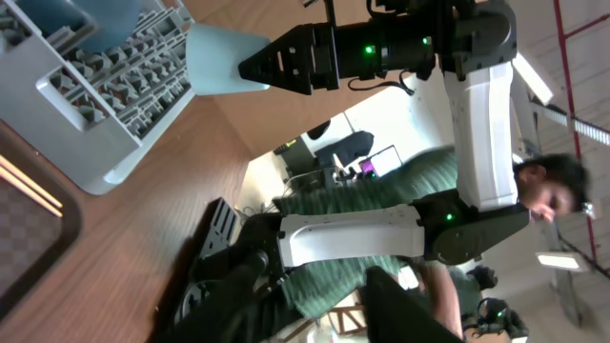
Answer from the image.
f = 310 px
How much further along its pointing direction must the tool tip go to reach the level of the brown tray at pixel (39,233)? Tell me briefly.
Roughly 179 millimetres ahead of the tips.
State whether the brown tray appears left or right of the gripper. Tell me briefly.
Hmm, left.
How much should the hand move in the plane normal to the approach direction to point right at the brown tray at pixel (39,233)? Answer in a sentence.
It's 270 millimetres to the left and 120 millimetres down.
